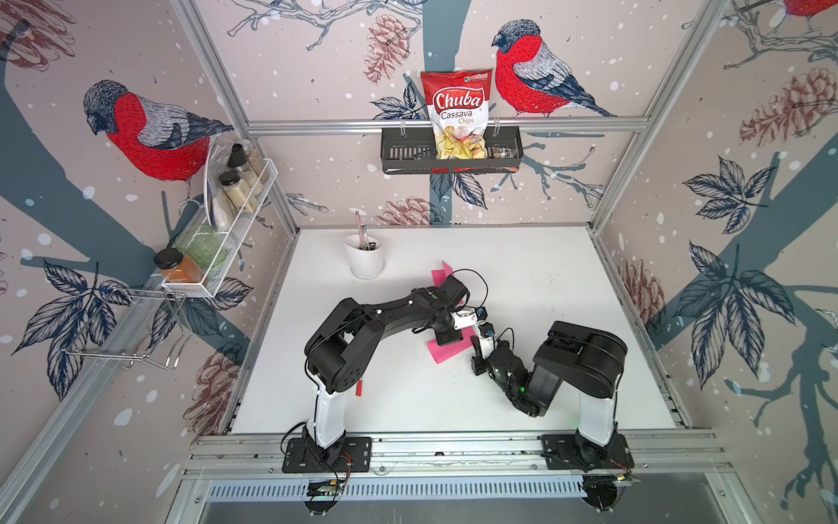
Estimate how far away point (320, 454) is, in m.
0.629
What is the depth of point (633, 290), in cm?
107.1
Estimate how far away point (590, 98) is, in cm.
93.0
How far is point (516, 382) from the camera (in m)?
0.717
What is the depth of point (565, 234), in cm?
120.8
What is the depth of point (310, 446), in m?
0.641
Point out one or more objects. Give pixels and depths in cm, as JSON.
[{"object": "Chuba cassava chips bag", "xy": [458, 100], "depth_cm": 81.2}, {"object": "white wire shelf", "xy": [236, 177], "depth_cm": 77.1}, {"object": "orange spice jar", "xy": [174, 267], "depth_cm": 60.5}, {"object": "white cup", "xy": [367, 263], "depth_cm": 103.7}, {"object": "black wire basket", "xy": [402, 148], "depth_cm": 96.4}, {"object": "pink pen in cup", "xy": [362, 232], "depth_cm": 105.8}]
